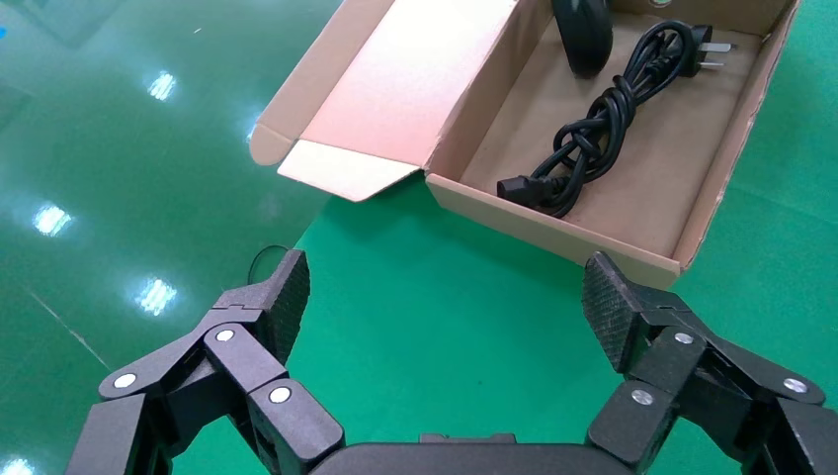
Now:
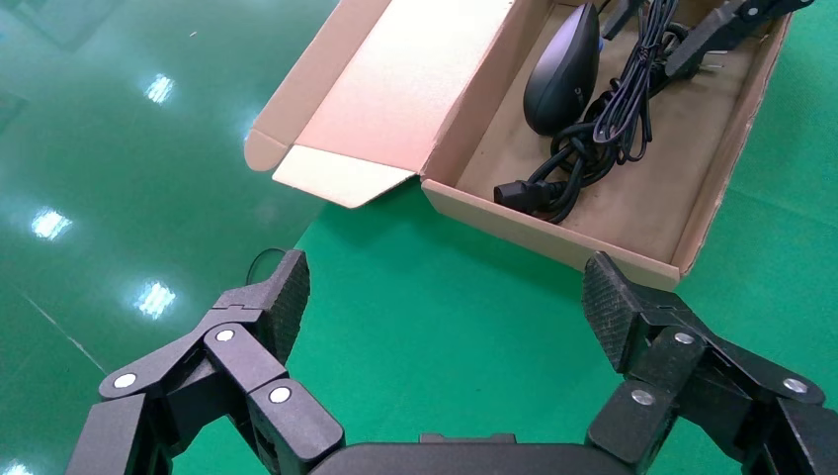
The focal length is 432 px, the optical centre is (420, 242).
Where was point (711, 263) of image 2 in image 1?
[711, 258]
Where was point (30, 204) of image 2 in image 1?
[32, 199]
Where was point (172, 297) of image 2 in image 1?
[174, 292]
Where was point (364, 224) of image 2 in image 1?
[368, 217]
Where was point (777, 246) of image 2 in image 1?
[777, 242]
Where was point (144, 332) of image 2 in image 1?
[146, 328]
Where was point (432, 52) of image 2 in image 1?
[435, 50]
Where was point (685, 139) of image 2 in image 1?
[686, 136]
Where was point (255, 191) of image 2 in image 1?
[259, 186]
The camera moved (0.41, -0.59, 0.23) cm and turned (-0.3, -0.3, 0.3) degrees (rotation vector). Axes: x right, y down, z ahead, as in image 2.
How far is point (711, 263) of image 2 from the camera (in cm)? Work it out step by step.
Same point in image 1: (711, 258)
Lens distortion: small
With the camera's turn undone = (711, 258) rotated by (0.3, 0.3, -0.3) degrees = (714, 254)
Shift in y = 254 - 263 = -9 px, too small to triangulate
Depth by eye ~ 29.0 cm
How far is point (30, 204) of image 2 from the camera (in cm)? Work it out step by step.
Same point in image 1: (32, 199)
Lens distortion: small
With the camera's turn undone = (32, 199) rotated by (0.3, 0.3, -0.3) degrees = (36, 199)
Shift in x = 36 - 30 = 6 px, too small to triangulate
Depth by eye ~ 48.6 cm
